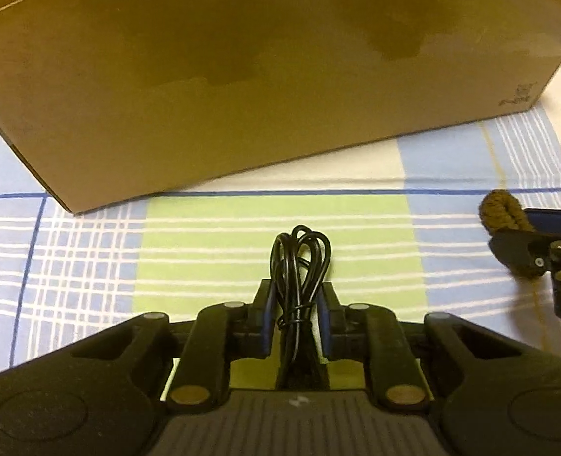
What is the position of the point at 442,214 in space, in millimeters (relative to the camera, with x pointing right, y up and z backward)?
(91, 6, -193)

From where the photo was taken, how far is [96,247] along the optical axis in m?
0.18

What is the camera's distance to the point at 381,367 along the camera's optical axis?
71 mm

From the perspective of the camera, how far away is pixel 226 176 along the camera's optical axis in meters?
0.20

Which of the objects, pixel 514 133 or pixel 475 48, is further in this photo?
pixel 514 133

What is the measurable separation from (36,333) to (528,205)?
0.30 meters

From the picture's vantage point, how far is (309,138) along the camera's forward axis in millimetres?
187

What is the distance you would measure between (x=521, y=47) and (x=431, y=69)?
66 mm

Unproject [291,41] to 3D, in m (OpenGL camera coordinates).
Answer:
(0.004, 0.069, -0.124)

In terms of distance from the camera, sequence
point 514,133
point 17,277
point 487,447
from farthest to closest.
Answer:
point 514,133
point 17,277
point 487,447

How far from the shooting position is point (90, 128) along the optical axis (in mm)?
133

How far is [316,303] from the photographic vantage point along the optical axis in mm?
152

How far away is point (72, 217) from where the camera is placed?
18.7cm

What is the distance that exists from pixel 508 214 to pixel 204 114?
16.8 cm

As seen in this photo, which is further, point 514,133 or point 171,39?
point 514,133

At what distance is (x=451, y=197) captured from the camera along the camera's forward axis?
0.648 ft
